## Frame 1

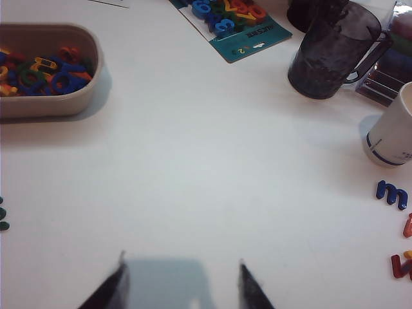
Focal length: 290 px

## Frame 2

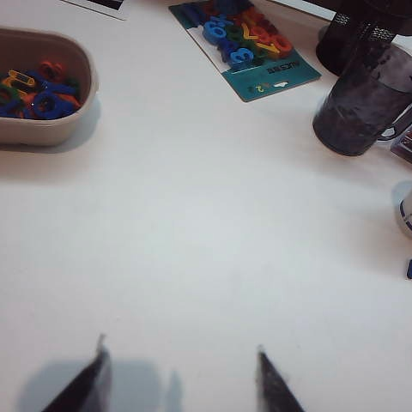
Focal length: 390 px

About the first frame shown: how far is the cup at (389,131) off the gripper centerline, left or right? Estimate: 7.9 inches right.
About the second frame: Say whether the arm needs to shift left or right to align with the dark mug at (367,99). From what I can see, right.
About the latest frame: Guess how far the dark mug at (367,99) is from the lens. 15.1 inches, roughly.
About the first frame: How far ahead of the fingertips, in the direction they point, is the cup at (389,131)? Roughly 9.0 inches.
